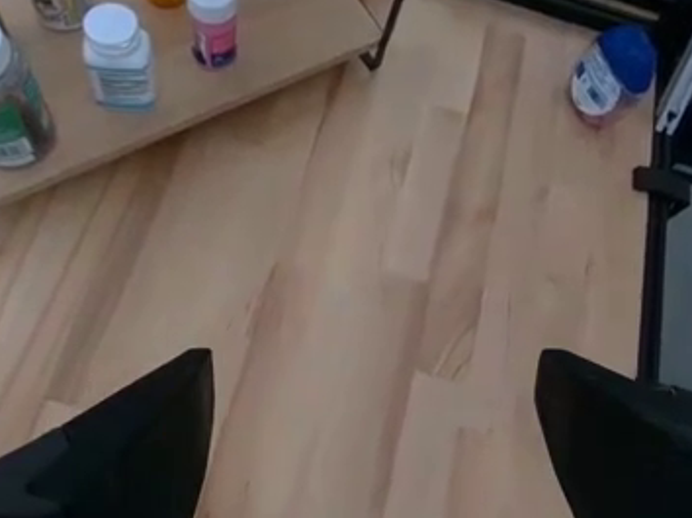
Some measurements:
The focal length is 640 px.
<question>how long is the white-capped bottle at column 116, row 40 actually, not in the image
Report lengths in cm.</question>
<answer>8.3</answer>
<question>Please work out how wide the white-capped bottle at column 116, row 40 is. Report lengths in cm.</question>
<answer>4.9</answer>
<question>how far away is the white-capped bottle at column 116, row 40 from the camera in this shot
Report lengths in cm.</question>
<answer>45.9</answer>
